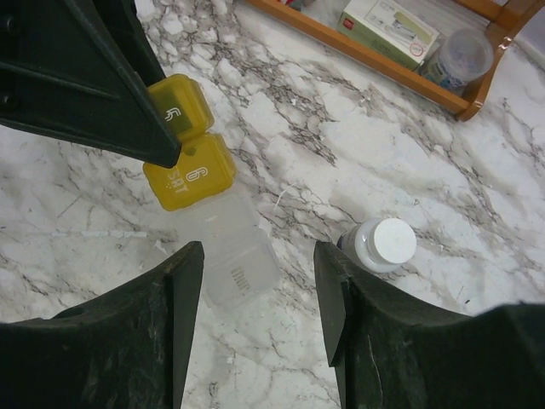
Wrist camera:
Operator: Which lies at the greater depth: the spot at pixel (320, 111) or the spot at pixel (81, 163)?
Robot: the spot at pixel (320, 111)
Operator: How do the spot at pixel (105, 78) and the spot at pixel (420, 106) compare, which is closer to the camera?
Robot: the spot at pixel (105, 78)
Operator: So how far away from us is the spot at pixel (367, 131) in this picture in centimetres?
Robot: 40.0cm
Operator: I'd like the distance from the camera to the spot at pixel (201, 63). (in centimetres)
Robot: 39.2cm
